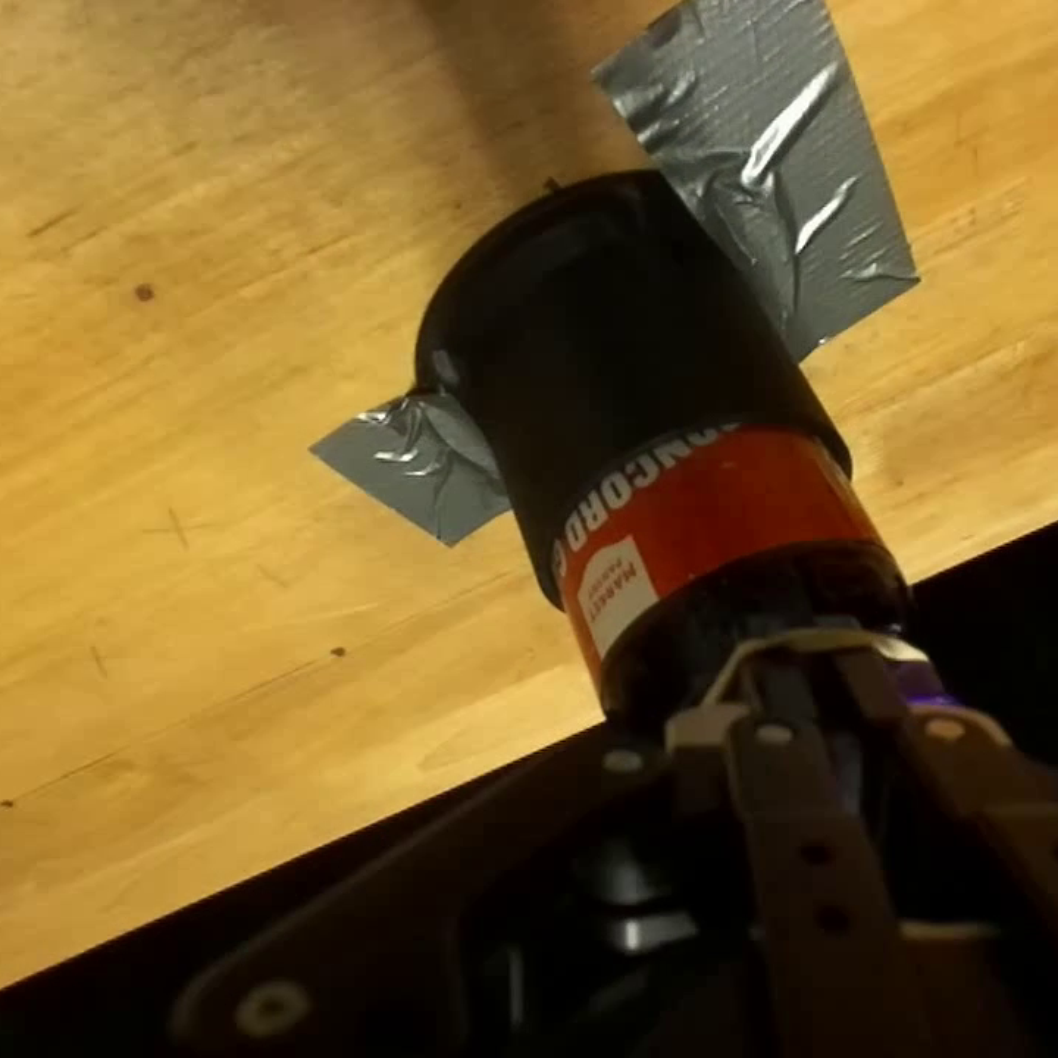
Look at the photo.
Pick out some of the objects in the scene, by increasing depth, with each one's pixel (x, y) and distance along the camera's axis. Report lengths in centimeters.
1. black cylindrical holder: [598, 324], 24.5 cm
2. silver duct tape: [753, 110], 25.0 cm
3. silver duct tape: [422, 456], 31.1 cm

